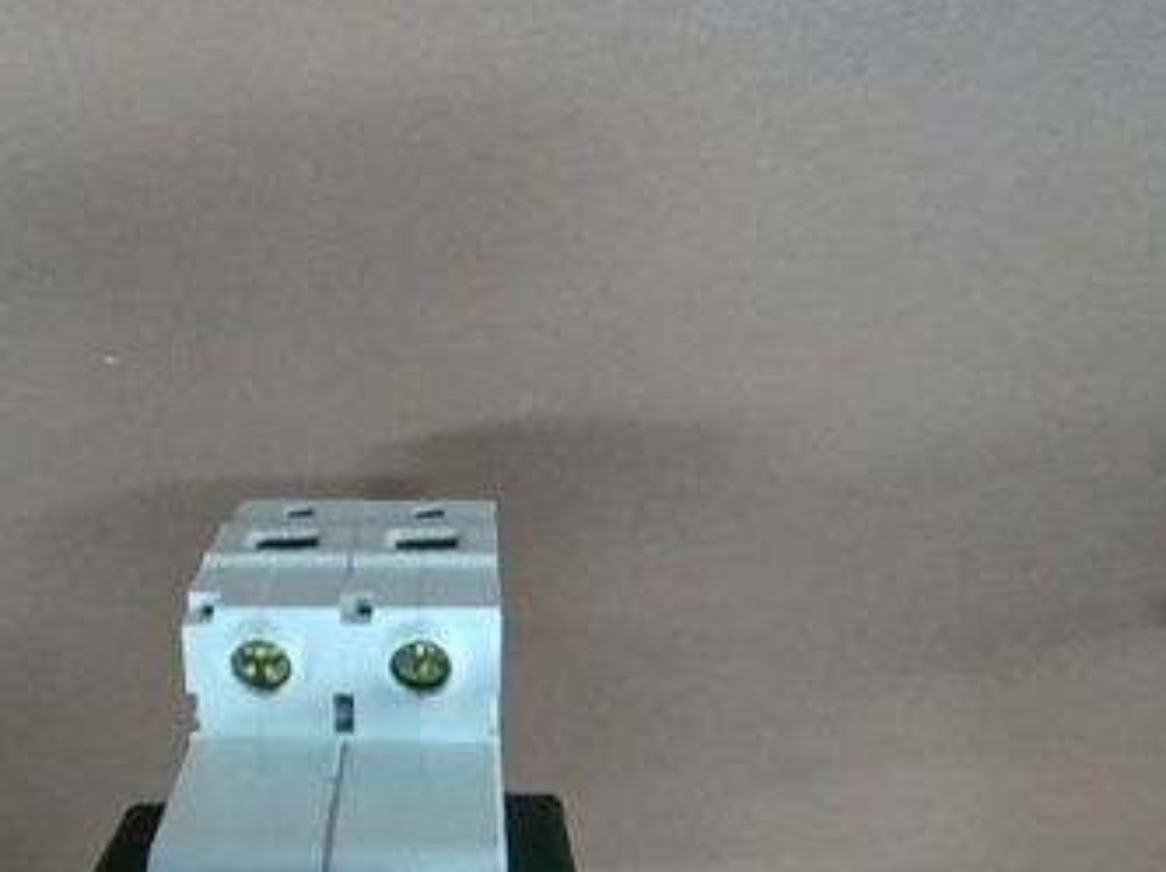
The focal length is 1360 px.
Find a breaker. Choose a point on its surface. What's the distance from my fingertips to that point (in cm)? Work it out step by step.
Where the fingertips would meet: pixel (339, 870), depth ≈ 16.4 cm
Breaker: pixel (330, 842), depth ≈ 13.3 cm
Forward = object depth - fingertip depth = 13.3 - 16.4 = -3.1 cm
Right of the fingertips ≈ 0.1 cm
Down from the fingertips ≈ -1.4 cm
Distance = √(forward² + right² + down²) = √((-3.1)² + 0.1² + (-1.4)²) = 3.4 cm
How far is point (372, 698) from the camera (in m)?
0.150
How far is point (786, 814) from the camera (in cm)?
22.9
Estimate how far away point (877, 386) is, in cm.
21.0
